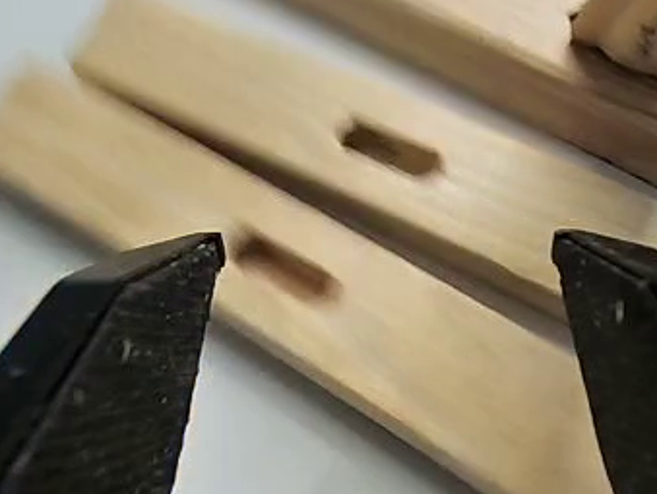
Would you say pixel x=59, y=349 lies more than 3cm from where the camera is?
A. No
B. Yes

B

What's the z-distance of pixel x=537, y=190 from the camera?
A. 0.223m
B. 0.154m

B

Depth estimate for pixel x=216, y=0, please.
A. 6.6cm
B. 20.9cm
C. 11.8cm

B

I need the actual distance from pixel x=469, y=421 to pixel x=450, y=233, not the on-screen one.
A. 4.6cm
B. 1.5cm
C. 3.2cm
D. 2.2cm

A

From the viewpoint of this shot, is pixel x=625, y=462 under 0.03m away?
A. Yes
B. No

B

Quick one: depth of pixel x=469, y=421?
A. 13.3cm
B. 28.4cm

A

